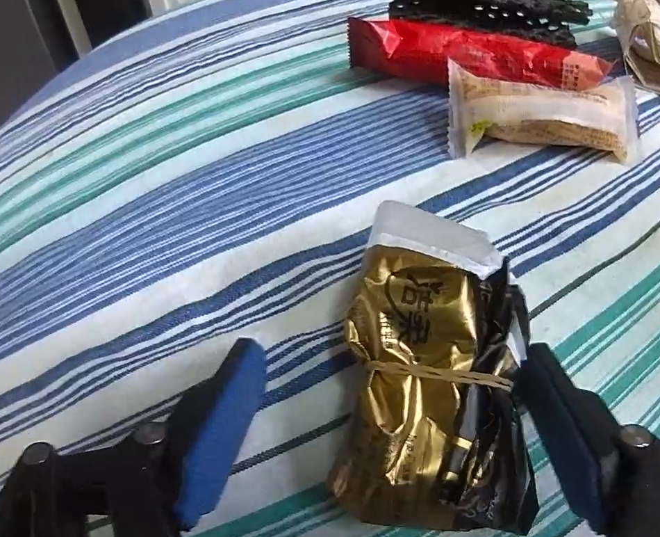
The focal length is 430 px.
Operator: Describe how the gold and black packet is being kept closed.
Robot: It is folded up and held with a rubber band around its middle.
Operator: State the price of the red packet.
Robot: Can't tell from the photo.
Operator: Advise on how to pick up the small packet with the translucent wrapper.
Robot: Grip it gently around the middle so that the contents aren't crushed.
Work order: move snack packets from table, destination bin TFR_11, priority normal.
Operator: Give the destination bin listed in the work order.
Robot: TFR_11
Operator: hey which is further back, the red wrapper located at [465, 52] or pixel [121, 63]
Robot: pixel [121, 63]
